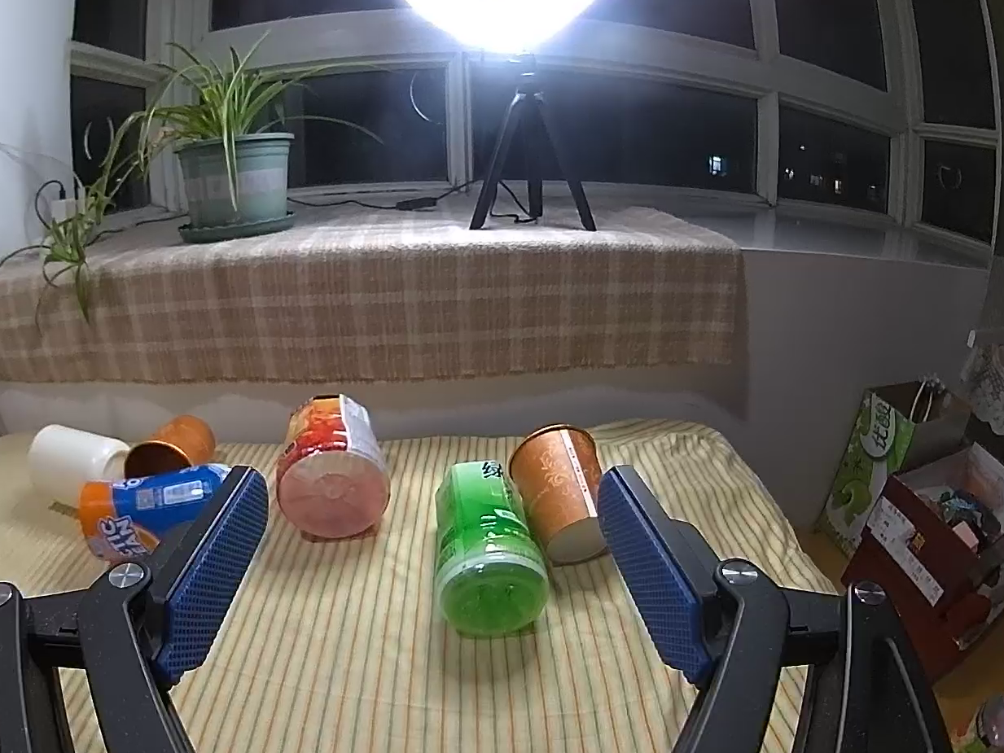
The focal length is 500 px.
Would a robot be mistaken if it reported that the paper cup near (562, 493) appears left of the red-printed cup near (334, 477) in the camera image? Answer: Yes.
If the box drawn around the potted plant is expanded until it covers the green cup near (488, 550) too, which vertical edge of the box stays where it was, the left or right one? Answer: Left.
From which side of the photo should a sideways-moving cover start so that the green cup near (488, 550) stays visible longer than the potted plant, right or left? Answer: Left.
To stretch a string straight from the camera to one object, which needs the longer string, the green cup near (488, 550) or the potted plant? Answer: The potted plant.
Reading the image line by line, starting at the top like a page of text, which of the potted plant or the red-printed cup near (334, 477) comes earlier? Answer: The potted plant.
